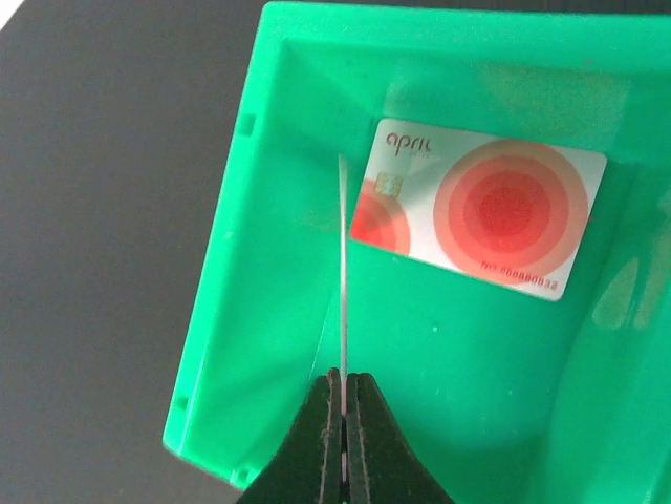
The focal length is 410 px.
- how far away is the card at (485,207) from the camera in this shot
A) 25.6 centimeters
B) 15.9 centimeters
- B
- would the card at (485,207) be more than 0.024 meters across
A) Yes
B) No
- A
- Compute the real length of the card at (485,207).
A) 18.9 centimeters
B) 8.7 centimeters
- B
